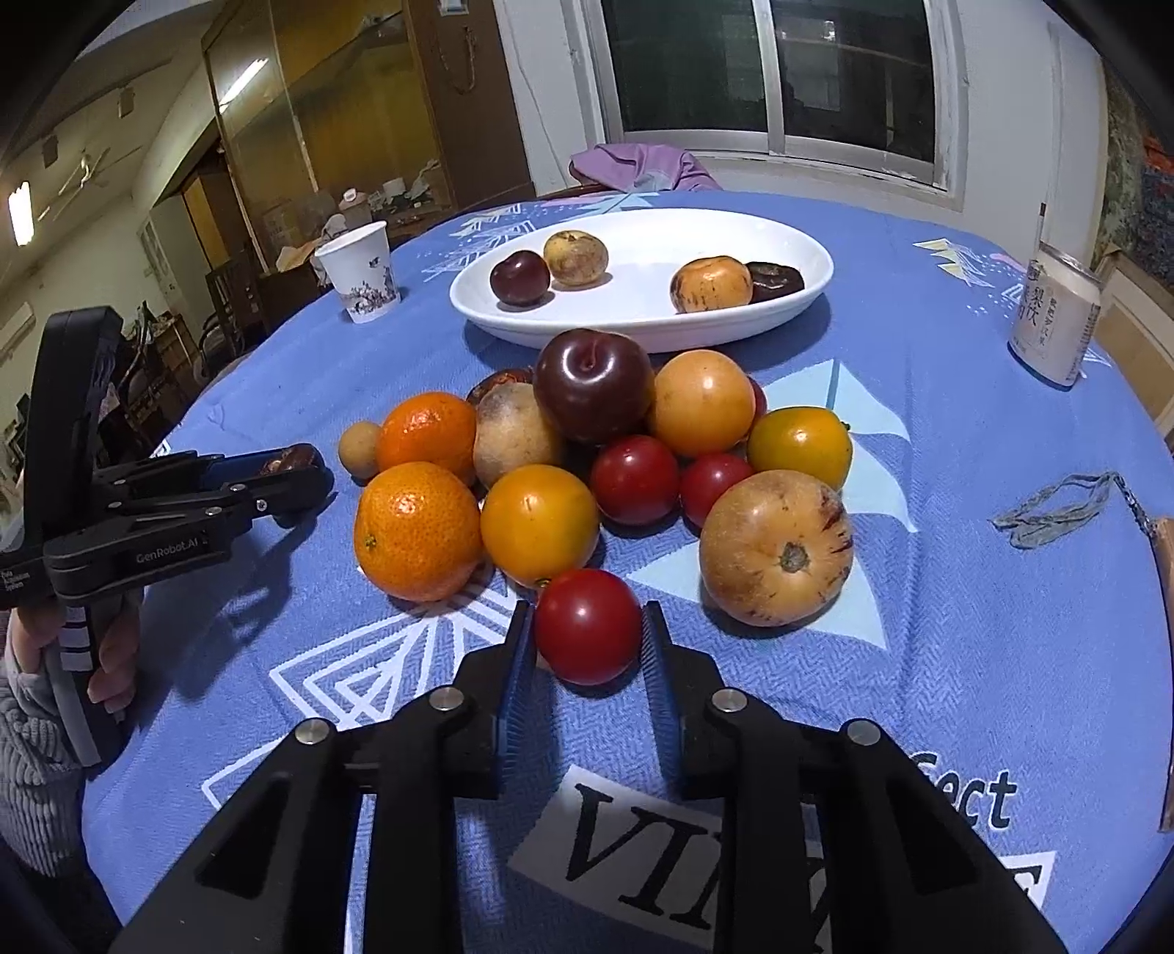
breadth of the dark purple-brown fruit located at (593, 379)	3.9 cm.
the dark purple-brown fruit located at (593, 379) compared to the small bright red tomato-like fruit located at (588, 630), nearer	The small bright red tomato-like fruit.
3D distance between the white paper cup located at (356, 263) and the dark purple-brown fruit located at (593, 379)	32.5 cm.
